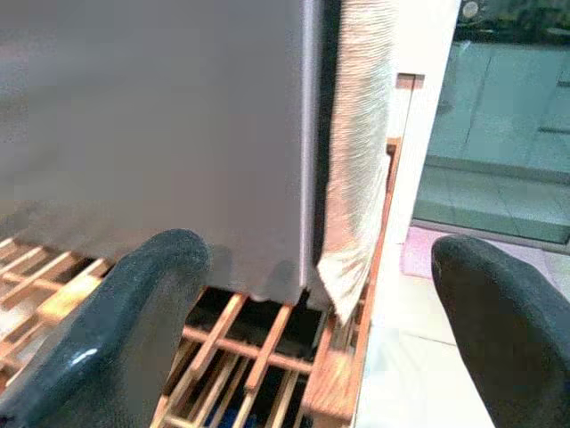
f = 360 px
What's the range from the camera to point (174,55) in centimeters? Digits only.
=> 21.3
nearer the camera? point (342,224) or point (412,353)
=> point (342,224)
Point (218,36) is how far from the camera in centimeters? Digits only.
=> 20.0
depth from camera for point (386,61)
Use centimeters. Digits only.
=> 20.6
Is it more than 85 cm from the camera to point (13,270)? (Y/N)
=> N
Let me know the depth of point (295,287). Use centimeters. Digits only.
=> 28.8
